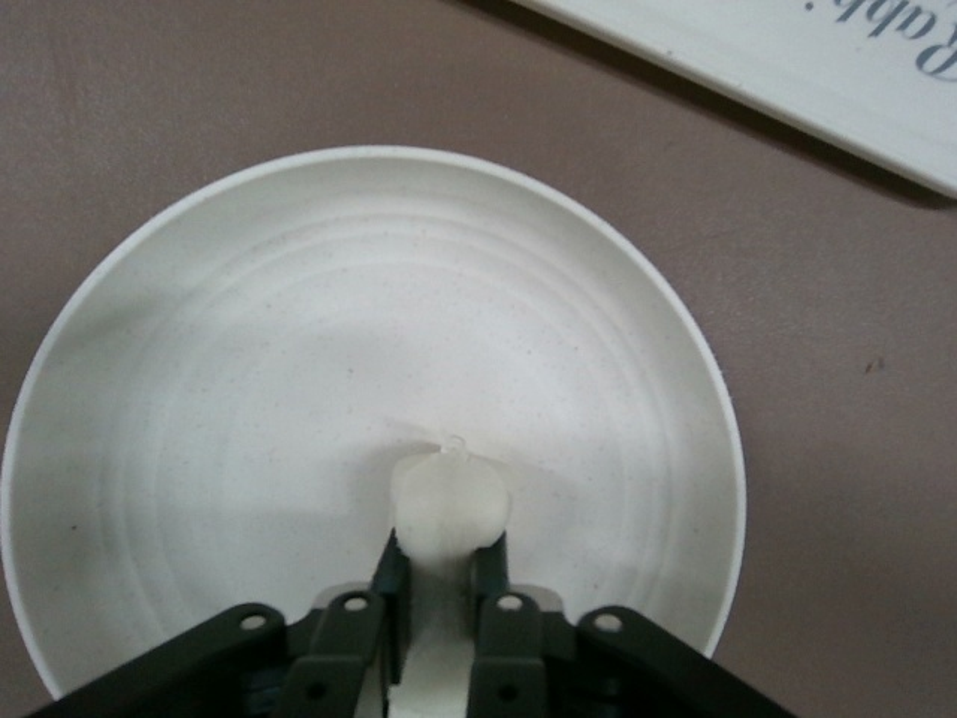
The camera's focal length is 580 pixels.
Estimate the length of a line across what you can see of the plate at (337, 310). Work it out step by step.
Physical size ≈ 18.7 cm
Edge pixels: (10, 434), (725, 386)
Apparent size = √((725 − 10)² + (434 − 386)²) = 717 px
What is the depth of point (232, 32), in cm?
16.9
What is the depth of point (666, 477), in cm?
17.2
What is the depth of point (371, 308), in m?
0.171
